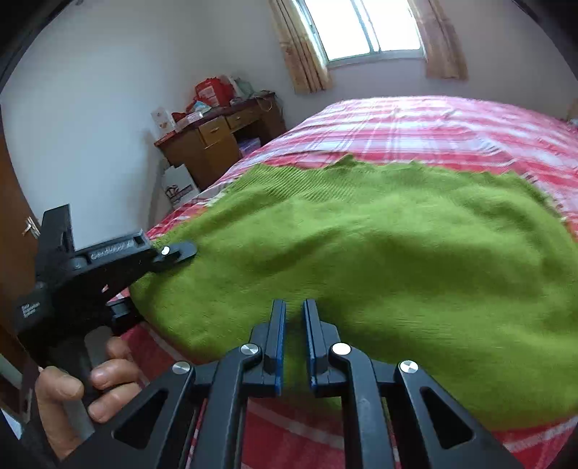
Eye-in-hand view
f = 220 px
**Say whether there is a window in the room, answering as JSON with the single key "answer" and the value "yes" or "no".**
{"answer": "yes"}

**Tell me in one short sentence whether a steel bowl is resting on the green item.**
No, there is no steel bowl on the green item.

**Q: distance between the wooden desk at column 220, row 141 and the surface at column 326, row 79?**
112.0 cm

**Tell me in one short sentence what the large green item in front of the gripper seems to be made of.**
It seems to be made of soft fabric.

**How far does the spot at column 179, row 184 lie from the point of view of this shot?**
163.8 cm

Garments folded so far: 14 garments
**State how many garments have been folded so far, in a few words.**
14 garments

